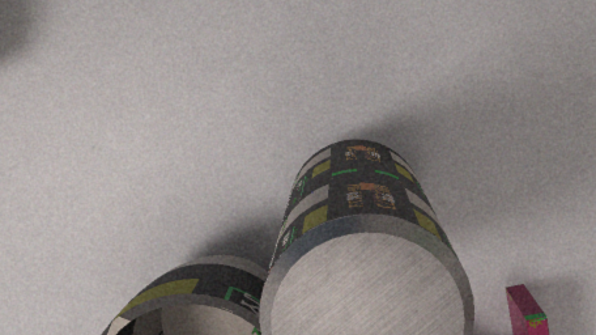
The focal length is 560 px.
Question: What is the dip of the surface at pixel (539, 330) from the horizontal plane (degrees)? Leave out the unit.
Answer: 0

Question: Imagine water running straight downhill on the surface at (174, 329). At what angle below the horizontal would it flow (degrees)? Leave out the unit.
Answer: 0

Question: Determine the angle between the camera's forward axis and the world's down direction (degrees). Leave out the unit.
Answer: 15

